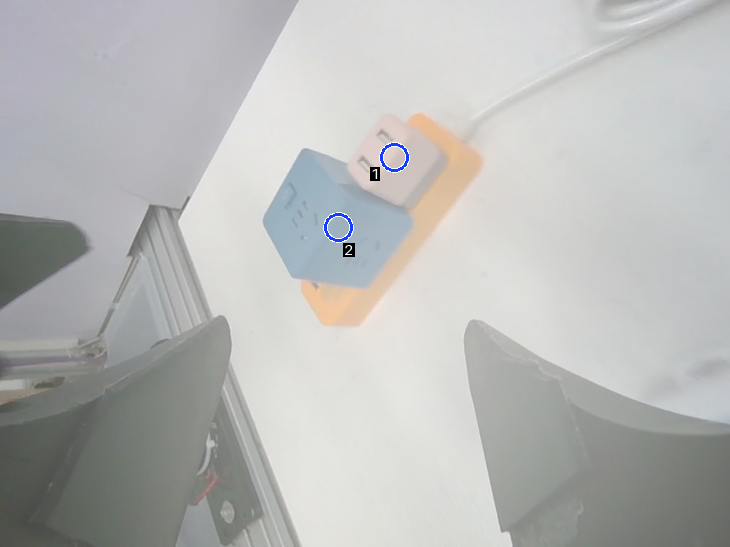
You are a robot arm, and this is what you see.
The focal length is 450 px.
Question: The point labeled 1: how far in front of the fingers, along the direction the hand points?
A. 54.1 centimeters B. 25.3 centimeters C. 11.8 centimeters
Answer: C. 11.8 centimeters

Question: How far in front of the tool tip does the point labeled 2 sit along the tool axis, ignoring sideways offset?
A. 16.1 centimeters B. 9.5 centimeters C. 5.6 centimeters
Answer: B. 9.5 centimeters

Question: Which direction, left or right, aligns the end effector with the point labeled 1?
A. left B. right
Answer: B. right

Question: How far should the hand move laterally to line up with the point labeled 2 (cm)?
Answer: 0.9 centimeters to the left

